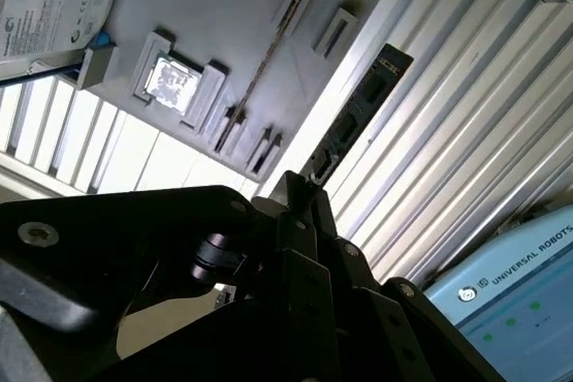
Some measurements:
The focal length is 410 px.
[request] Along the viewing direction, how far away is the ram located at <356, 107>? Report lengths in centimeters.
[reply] 14.8
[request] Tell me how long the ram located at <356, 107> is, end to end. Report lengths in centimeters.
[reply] 5.2
